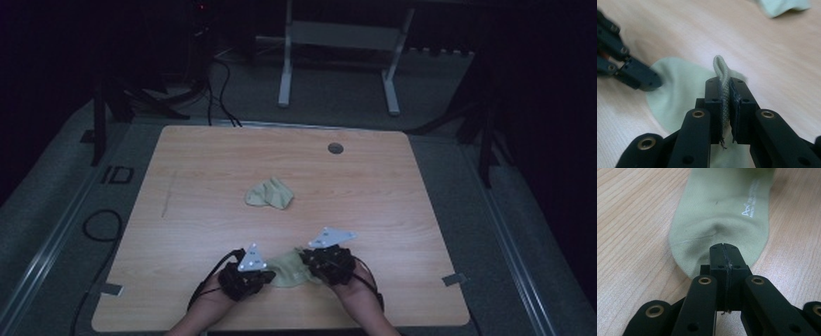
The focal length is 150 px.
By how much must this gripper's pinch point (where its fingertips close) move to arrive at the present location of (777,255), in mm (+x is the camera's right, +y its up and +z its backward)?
(46, 5, -7)

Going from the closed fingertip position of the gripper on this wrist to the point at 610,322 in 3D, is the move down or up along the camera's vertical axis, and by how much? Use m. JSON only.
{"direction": "down", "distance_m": 0.035}

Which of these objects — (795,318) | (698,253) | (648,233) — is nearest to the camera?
(795,318)

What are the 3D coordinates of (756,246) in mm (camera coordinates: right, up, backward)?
(34, 4, -108)

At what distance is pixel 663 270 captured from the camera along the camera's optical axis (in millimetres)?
108

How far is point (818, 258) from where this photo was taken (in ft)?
0.402

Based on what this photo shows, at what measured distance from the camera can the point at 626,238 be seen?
0.384 feet

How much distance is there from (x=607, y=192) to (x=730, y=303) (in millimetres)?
143

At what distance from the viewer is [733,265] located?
0.258 feet

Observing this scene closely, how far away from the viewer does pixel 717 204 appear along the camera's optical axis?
12.9cm

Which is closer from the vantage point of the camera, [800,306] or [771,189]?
[800,306]

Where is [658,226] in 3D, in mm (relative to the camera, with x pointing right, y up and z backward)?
(-41, 21, -124)

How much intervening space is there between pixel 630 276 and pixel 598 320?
3.1 centimetres

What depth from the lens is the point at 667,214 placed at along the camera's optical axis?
13.0cm

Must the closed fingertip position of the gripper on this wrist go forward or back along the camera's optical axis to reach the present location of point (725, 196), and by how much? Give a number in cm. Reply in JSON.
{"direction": "forward", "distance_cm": 2.3}

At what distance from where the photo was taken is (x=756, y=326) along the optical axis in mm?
63

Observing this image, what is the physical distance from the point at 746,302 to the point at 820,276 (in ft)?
0.266

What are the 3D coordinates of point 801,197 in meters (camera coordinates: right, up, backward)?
(0.093, 0.055, -0.153)

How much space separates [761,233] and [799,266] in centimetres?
3.9

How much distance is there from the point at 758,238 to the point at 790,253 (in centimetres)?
3.4

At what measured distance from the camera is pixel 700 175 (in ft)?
0.481

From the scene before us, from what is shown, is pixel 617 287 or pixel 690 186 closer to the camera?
pixel 617 287

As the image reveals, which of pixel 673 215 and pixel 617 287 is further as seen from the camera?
pixel 673 215

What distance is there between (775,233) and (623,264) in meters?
0.123

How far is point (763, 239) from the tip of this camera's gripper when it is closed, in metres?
0.039

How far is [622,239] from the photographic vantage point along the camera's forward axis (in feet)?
0.381

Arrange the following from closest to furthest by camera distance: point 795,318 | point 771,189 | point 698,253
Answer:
point 795,318 < point 698,253 < point 771,189
